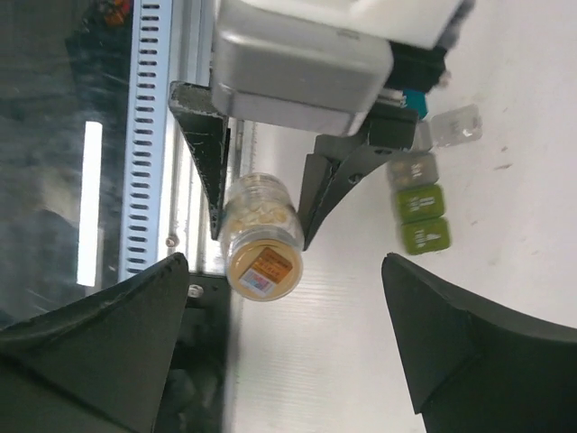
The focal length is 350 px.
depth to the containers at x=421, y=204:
11.9 inches
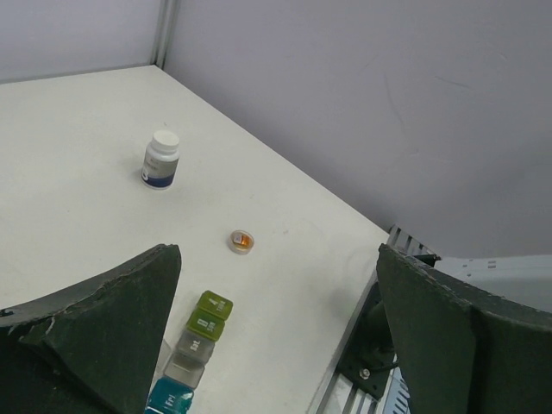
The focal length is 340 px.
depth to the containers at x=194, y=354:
14.5 inches
